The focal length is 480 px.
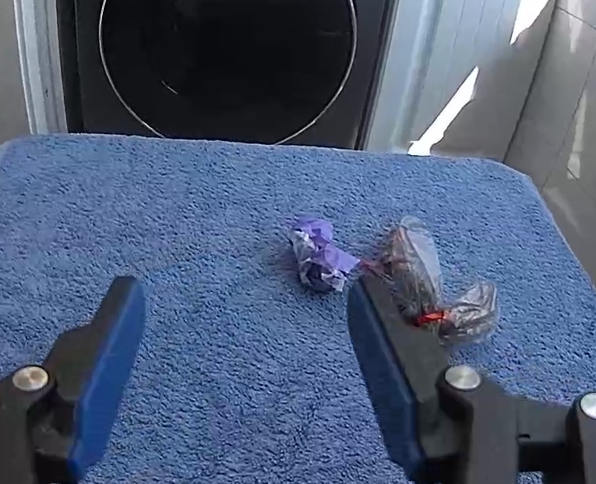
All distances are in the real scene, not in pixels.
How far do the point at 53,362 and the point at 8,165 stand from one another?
0.41m

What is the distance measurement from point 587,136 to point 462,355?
0.78 meters

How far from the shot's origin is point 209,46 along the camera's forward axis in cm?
80.5

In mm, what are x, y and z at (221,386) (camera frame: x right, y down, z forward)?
(-46, 93, 291)

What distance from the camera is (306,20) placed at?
79.8 centimetres

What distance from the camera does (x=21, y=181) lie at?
39.3 cm

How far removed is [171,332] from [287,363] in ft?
0.27

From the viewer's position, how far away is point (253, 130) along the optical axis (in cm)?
94.2

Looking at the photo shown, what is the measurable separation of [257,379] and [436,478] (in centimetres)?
23.8

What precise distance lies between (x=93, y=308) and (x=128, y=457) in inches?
4.62

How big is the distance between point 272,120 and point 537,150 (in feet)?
2.12

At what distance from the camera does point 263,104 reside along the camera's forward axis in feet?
2.97

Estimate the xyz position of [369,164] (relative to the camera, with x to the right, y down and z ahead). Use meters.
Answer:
(0.076, -0.080, 0.498)

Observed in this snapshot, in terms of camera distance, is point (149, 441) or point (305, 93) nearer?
point (149, 441)

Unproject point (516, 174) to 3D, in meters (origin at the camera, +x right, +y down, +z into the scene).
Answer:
(0.265, -0.071, 0.531)

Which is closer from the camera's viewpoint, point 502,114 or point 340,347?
point 340,347

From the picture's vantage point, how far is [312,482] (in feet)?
0.83

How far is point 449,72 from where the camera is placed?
0.97 meters

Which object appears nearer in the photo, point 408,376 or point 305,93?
point 408,376

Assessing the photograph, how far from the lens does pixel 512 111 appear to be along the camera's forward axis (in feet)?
3.52

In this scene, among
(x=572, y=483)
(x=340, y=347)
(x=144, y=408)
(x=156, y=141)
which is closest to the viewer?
(x=572, y=483)

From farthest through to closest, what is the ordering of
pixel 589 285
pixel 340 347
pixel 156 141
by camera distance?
pixel 156 141
pixel 589 285
pixel 340 347

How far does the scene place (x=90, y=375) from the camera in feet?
0.26
